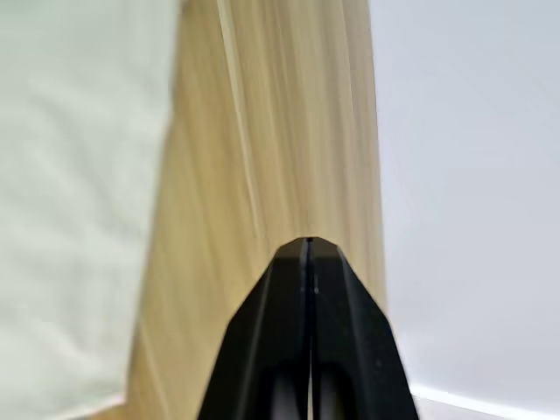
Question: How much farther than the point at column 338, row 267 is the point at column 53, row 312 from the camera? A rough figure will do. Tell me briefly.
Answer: The gap is 8cm.

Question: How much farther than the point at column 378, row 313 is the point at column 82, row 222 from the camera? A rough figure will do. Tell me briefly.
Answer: The gap is 10cm.

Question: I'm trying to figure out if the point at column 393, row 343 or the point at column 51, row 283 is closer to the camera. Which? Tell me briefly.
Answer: The point at column 393, row 343.

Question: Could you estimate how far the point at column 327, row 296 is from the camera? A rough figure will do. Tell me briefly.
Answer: Around 6cm.

